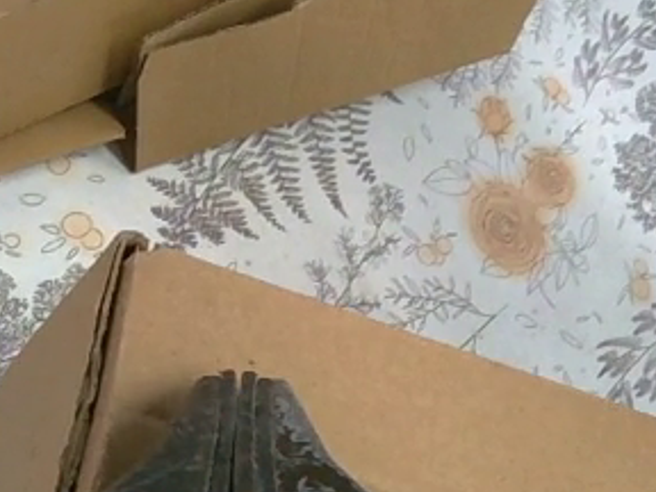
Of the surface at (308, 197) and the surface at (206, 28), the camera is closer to the surface at (206, 28).
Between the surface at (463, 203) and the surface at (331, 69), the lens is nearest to the surface at (331, 69).
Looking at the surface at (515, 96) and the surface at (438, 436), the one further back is the surface at (515, 96).
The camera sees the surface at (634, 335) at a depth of 46 centimeters.
